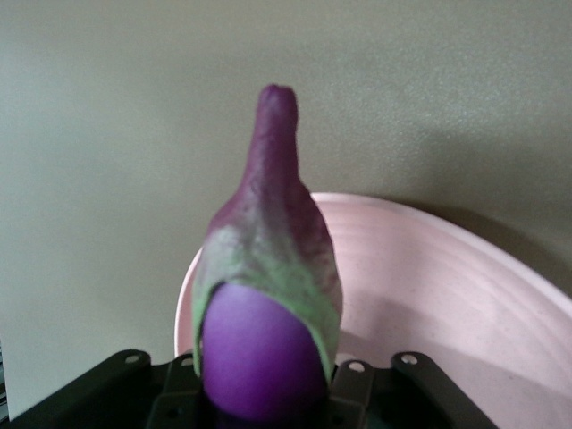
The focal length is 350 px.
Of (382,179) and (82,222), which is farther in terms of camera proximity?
(82,222)

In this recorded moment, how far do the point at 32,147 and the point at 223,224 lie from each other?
0.341 m

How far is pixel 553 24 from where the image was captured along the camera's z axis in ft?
0.316

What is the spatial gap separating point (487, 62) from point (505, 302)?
0.242ft

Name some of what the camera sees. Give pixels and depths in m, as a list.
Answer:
- pink plate (464,286): 0.112 m
- purple eggplant (268,269): 0.080 m

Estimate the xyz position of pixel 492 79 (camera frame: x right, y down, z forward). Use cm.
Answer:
(6.3, -4.3, 10.6)

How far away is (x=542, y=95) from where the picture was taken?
0.100 metres

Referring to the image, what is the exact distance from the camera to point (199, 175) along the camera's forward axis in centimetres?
19.4

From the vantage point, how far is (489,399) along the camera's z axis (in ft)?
0.385

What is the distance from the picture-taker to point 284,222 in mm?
82

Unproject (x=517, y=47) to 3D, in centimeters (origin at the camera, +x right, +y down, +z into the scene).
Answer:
(6.8, -5.1, 10.2)

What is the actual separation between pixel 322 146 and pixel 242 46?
0.209 ft

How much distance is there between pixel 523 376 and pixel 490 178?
0.063m

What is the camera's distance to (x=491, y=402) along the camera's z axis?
0.117 meters

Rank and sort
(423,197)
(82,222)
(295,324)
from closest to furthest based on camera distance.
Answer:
(295,324) → (423,197) → (82,222)

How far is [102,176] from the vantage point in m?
0.259

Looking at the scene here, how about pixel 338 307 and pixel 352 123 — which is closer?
pixel 338 307

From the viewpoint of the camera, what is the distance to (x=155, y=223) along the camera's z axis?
0.229 m
